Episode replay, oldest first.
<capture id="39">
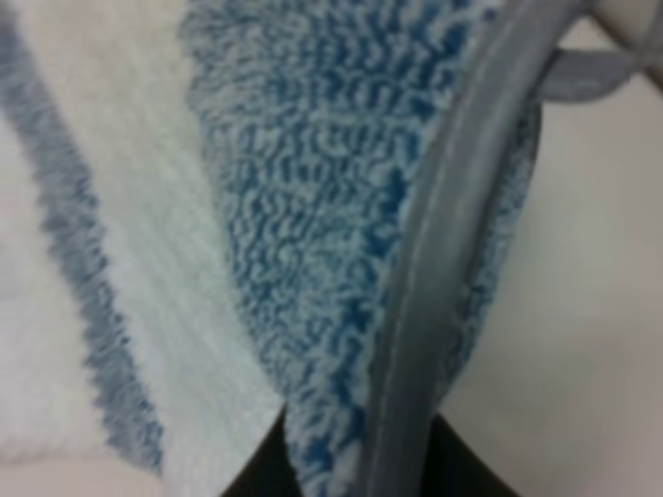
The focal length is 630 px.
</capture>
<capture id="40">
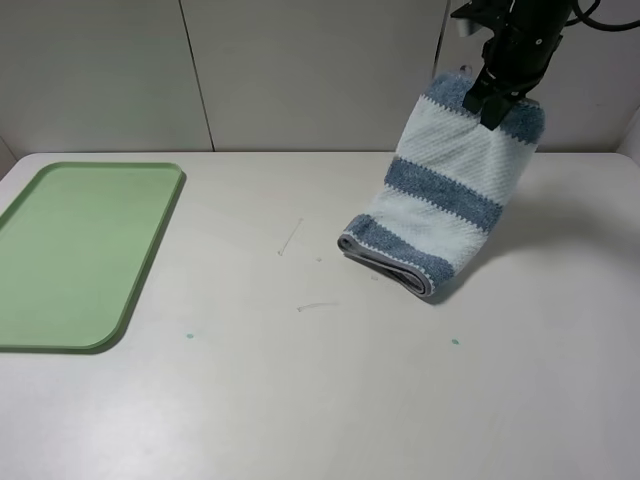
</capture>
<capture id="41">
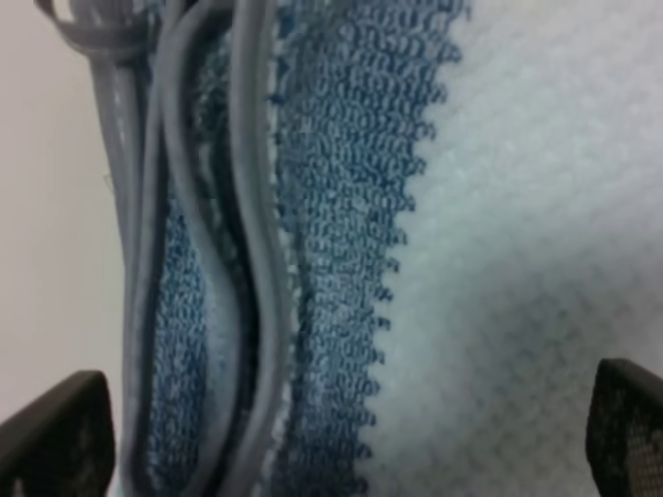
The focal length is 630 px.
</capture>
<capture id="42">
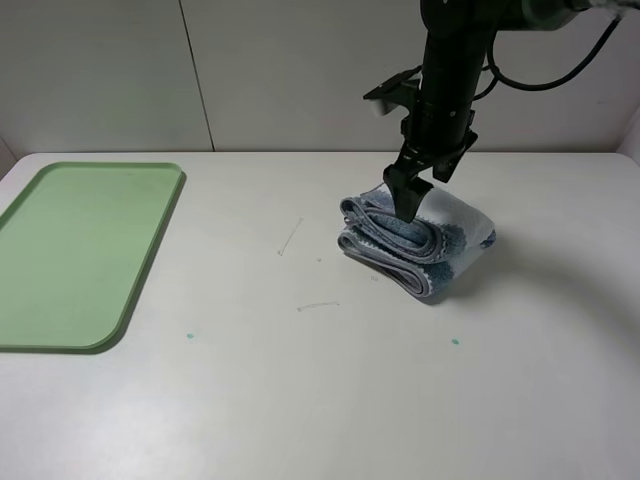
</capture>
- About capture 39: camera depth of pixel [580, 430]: 32.9 cm.
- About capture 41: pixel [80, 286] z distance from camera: 18.5 cm.
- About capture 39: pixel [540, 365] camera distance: 31.4 cm.
